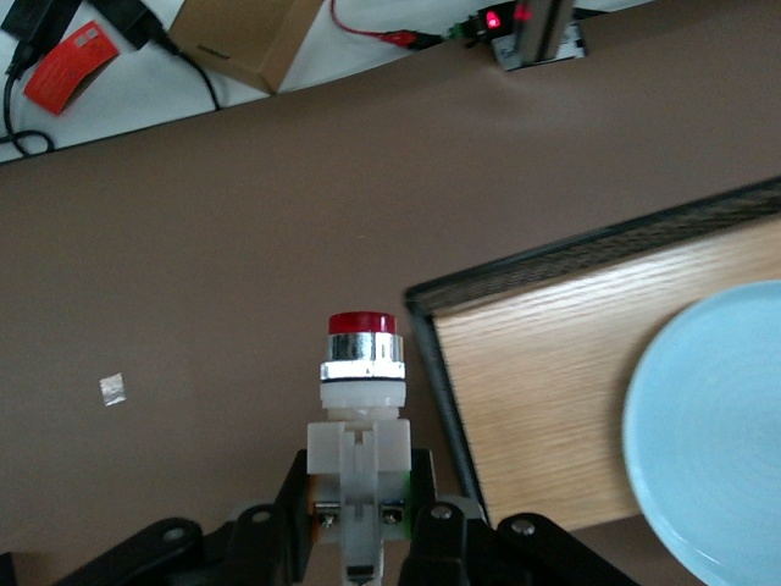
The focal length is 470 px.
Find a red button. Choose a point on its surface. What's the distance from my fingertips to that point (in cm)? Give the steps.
Where the fingertips would meet: pixel (364, 477), depth ~ 16.4 cm
Red button: pixel (354, 322), depth ~ 14.7 cm
Ahead = object depth - fingertip depth = 14.7 - 16.4 = -1.7 cm
Right of the fingertips ~ -0.2 cm
Down from the fingertips ~ -5.5 cm
Distance = sqrt(ahead**2 + right**2 + down**2) = sqrt((-1.7)**2 + (-0.2)**2 + (-5.5)**2) = 5.8 cm
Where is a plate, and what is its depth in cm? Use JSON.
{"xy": [703, 399], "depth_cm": 27.6}
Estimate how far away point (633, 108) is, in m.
0.467
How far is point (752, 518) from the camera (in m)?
0.267
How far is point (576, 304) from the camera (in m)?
0.299
